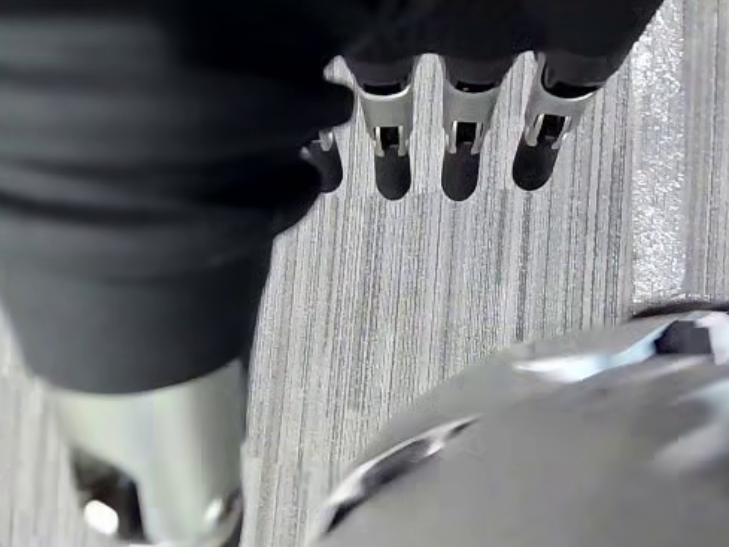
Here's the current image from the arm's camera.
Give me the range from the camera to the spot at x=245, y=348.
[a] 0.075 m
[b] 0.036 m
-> [a]
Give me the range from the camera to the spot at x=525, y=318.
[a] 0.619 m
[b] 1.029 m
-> [a]
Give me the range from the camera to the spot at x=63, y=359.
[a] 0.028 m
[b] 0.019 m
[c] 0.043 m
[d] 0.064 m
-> [d]
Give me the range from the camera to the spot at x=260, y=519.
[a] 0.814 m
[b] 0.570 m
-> [a]
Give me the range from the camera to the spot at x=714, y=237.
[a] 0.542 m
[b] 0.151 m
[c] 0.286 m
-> [a]
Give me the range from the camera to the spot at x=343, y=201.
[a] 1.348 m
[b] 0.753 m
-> [b]
